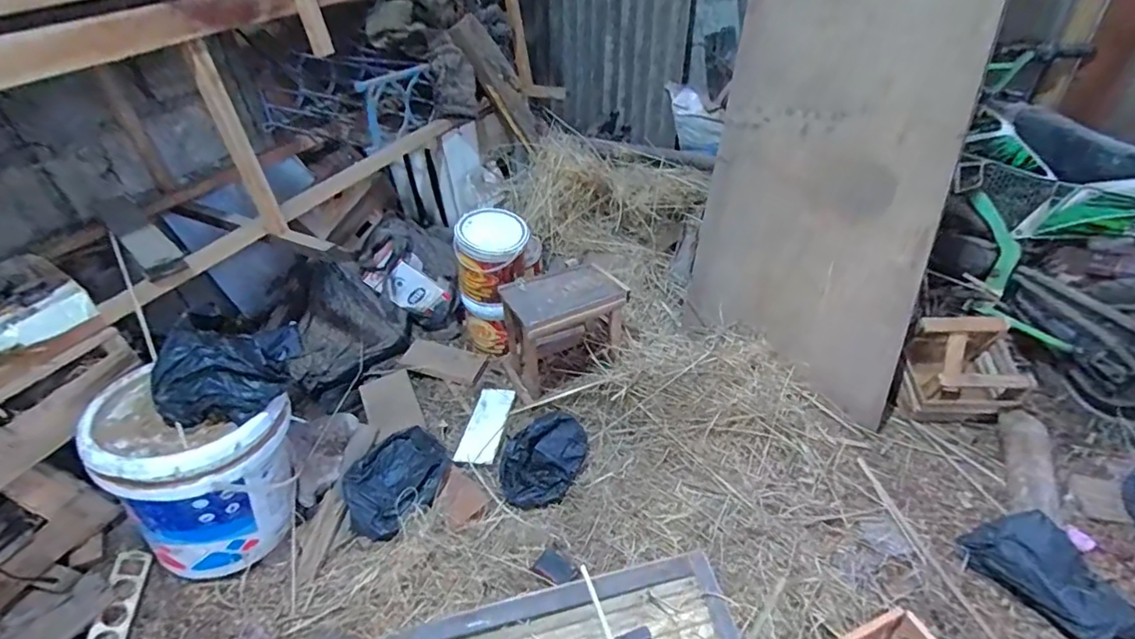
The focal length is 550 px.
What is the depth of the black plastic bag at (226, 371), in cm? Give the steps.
Edges: (150, 379), (290, 378)
Actual size ≈ 24.0 cm
Size in pixels = √((290 − 150)² + (379 − 378)²) = 140 px
Depth = focal length × actual size ÷ size in pixels = 550 × 24.0 ÷ 140 = 94.3 cm
